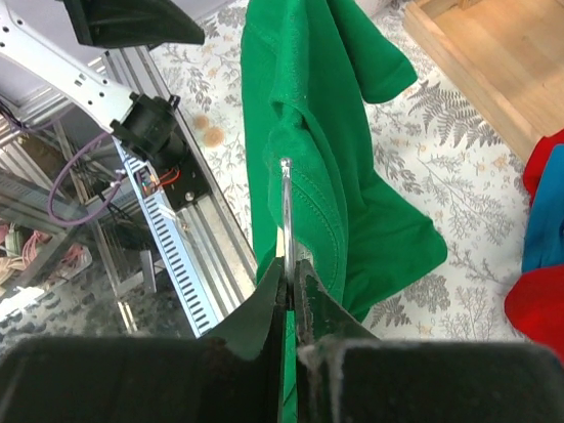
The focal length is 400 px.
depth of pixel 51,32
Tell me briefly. About 743 mm from the camera.
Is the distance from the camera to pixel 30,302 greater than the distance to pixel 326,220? yes
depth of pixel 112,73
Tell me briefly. About 794 mm from the camera.
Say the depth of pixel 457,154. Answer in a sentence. That's 596 mm.
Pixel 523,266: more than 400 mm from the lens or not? yes
